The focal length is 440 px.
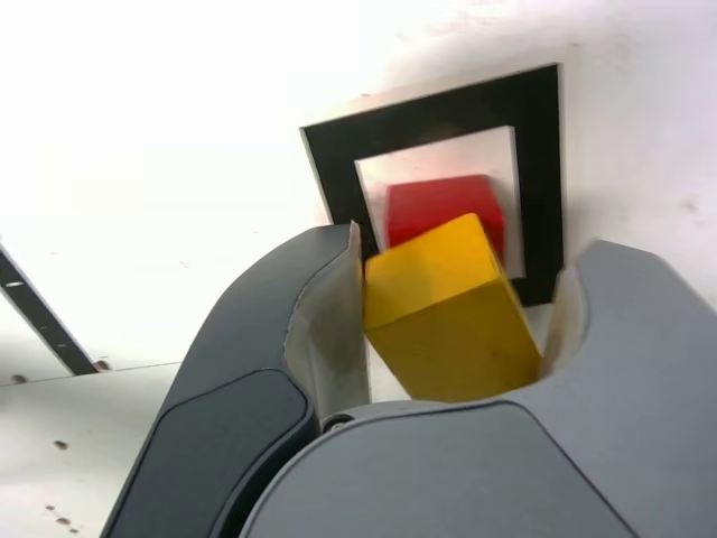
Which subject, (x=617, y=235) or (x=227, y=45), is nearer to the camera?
(x=227, y=45)

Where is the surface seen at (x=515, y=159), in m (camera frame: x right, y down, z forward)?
(0.064, -0.043, 0.172)

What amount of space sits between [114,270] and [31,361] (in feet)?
0.343

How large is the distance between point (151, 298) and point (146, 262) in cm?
2.3

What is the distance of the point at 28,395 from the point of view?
0.935 ft

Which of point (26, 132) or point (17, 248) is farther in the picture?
point (17, 248)

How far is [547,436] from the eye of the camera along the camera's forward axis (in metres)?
0.057

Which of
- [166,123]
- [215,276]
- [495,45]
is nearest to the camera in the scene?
[495,45]

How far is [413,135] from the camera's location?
171 mm

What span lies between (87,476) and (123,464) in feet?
0.138

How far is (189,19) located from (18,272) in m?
0.166

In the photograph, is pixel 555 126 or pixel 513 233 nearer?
pixel 555 126

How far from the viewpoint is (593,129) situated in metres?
0.163

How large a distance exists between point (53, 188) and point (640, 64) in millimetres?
246

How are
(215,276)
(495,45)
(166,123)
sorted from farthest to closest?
(215,276)
(166,123)
(495,45)

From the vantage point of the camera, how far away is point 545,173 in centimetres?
17.4

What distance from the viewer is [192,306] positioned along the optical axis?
0.229 meters

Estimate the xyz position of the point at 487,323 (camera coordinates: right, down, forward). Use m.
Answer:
(0.037, 0.015, 0.120)

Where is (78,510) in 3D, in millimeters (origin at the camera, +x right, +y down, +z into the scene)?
(-232, 203, 365)

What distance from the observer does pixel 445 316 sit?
0.120 metres

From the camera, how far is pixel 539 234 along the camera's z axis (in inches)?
7.43

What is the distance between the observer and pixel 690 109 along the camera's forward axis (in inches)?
6.16

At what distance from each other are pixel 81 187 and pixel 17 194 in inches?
1.33
